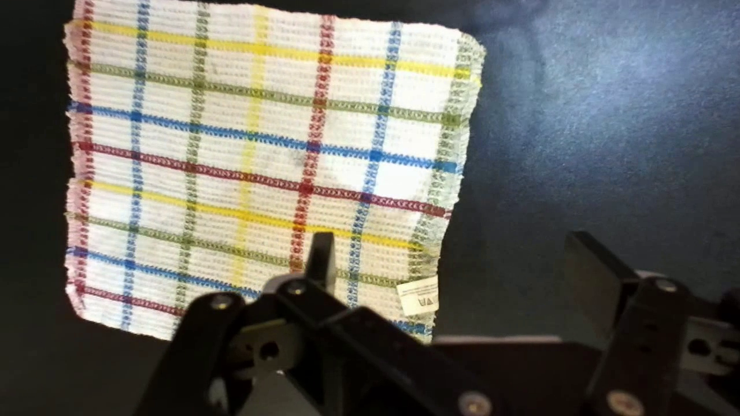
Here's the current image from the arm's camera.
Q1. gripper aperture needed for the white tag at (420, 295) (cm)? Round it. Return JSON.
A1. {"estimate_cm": 3}

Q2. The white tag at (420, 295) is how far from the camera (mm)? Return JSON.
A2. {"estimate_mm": 287}

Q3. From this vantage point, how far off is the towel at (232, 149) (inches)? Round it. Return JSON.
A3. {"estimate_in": 12}

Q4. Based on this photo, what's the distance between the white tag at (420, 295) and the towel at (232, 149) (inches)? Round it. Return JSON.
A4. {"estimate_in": 6}

